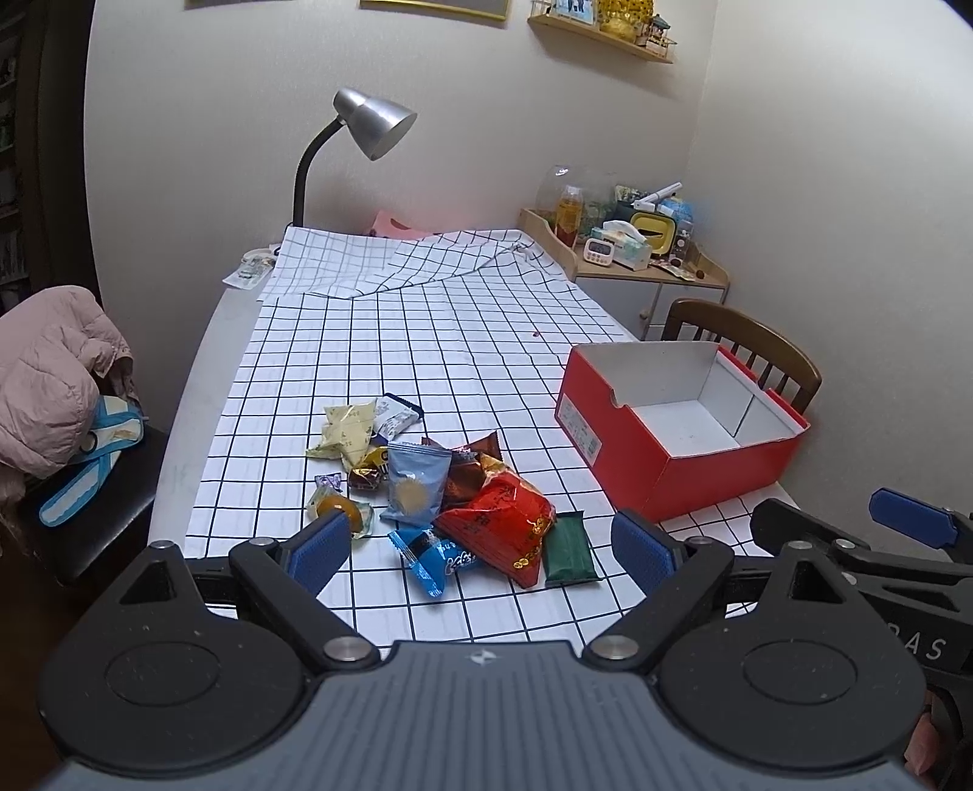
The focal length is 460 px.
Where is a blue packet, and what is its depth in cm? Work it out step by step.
Location: (417, 468)
Edge pixels: (388, 481), (443, 488)
Apparent span = √((443 − 388)² + (488 − 481)²) = 55 px
Real span ≈ 5.4 cm
Depth = focal length × real span / apparent span = 460 × 5.4 / 55 = 45.2 cm
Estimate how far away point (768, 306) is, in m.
1.138
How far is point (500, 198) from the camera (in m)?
1.232
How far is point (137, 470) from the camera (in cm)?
76.4
